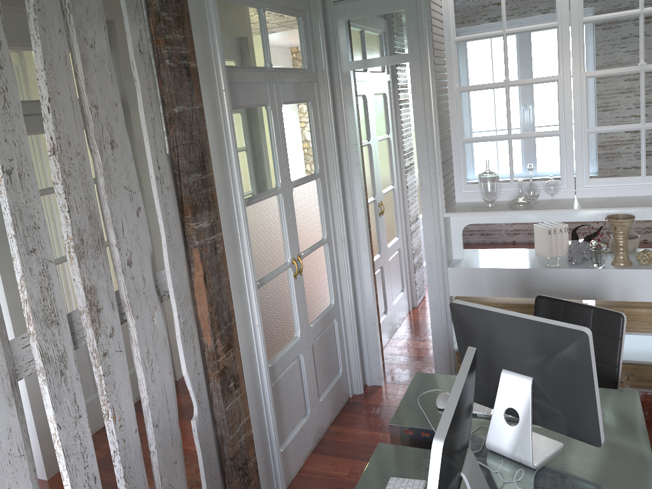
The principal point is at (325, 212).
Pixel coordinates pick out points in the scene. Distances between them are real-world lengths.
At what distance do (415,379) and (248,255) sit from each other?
3.00ft

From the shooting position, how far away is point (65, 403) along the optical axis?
1694mm

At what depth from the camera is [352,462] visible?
10.2ft

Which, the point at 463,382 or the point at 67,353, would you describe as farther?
the point at 67,353

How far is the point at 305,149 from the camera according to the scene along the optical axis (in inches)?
131

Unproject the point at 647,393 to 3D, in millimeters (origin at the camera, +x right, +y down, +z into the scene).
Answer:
(1961, 1102, 3434)

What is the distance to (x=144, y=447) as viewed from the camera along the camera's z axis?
3476 mm

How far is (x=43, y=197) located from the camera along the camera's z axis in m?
4.40

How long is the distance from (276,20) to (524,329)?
2084 mm

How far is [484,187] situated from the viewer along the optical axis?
346 cm

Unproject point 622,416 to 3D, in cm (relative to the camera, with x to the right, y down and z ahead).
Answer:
(105, 72, 201)

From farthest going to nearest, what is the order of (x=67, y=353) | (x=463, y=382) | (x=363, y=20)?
(x=363, y=20) > (x=67, y=353) > (x=463, y=382)

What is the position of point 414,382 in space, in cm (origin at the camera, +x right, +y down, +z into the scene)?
(38, 73, 241)

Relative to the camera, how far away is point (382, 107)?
4697 mm

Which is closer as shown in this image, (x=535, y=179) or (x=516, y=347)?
(x=516, y=347)

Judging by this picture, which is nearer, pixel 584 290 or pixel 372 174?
pixel 584 290

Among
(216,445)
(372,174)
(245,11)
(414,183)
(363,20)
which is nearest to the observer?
(216,445)

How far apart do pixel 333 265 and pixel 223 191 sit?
136 cm

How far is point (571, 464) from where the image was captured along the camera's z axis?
1786mm

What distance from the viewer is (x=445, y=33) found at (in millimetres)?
3558

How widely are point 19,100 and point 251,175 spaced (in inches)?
50.1

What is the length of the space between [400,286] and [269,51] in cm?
273

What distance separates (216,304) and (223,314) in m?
0.07
